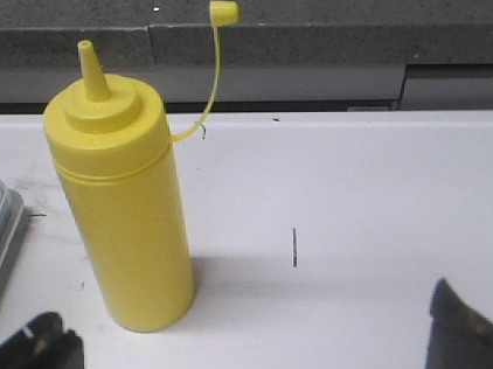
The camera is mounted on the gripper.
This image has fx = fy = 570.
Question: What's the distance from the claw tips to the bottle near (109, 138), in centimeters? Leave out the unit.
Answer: 18.2

